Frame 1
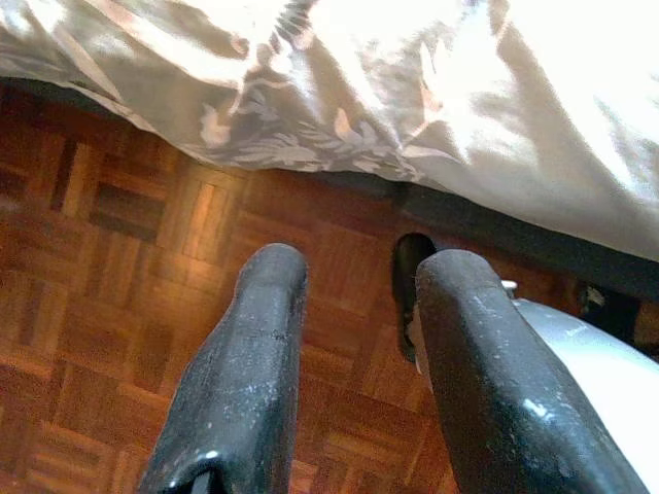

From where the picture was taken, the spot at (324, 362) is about 71.2 centimetres away.
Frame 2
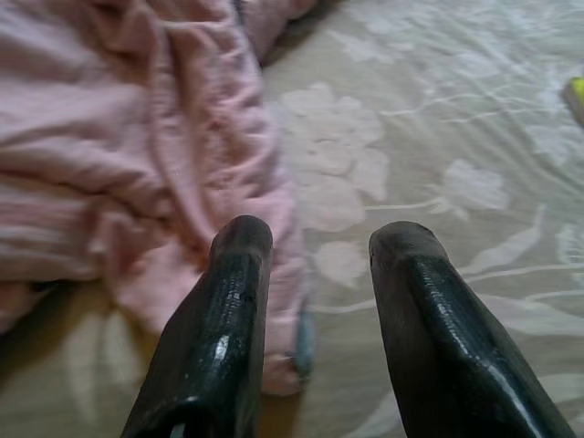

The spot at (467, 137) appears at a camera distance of 26.1 centimetres.
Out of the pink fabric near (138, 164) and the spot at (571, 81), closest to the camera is the pink fabric near (138, 164).
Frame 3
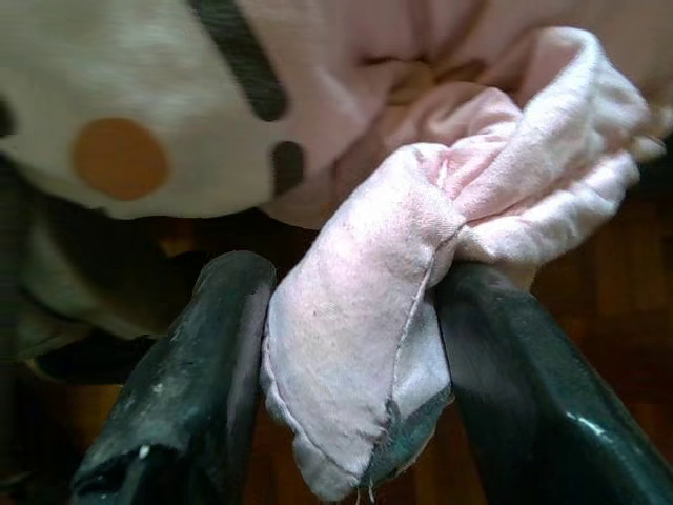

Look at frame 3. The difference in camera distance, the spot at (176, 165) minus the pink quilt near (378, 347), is 5.1 centimetres.
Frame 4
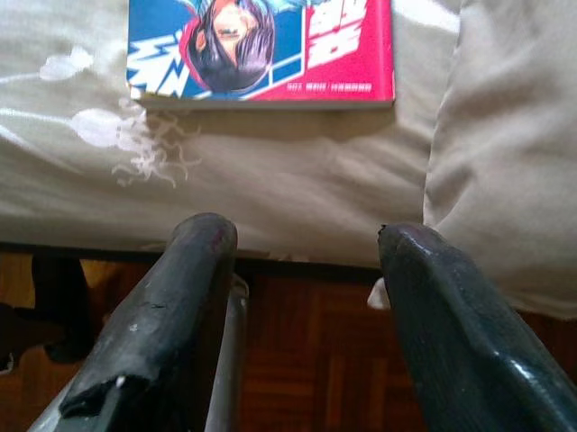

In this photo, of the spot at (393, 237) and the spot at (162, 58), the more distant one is the spot at (162, 58).
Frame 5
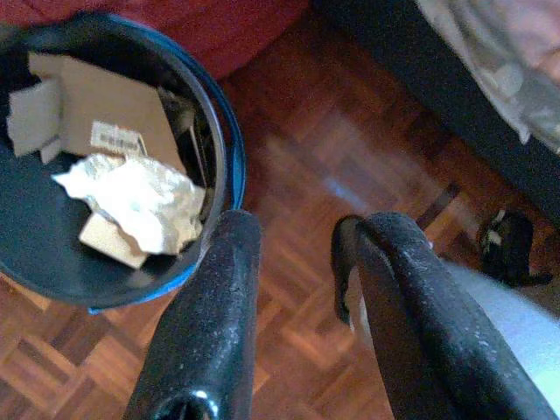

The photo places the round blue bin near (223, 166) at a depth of 37.0 centimetres.
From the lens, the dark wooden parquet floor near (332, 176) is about 61.9 centimetres away.
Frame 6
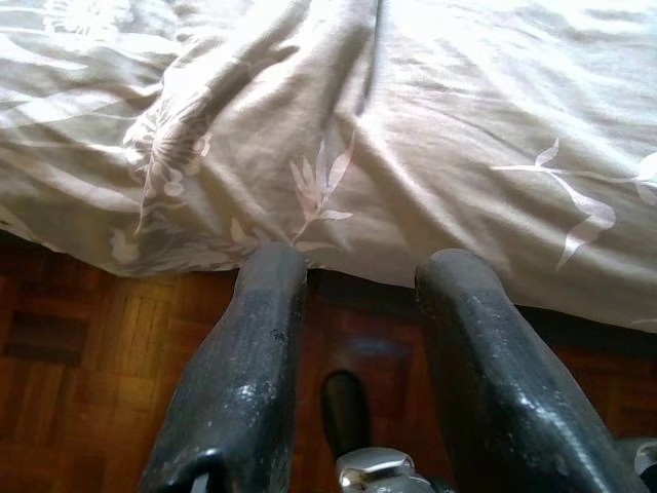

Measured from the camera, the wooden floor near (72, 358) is 69.5 centimetres away.
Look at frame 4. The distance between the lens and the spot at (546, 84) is 13.8 centimetres.
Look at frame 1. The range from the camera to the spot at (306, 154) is 31.0 centimetres.
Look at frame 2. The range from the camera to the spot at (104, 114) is 17.7 centimetres.
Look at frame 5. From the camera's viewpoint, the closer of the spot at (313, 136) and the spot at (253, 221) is the spot at (253, 221).
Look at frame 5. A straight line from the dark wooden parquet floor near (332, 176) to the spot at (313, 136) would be 7.8 centimetres long.
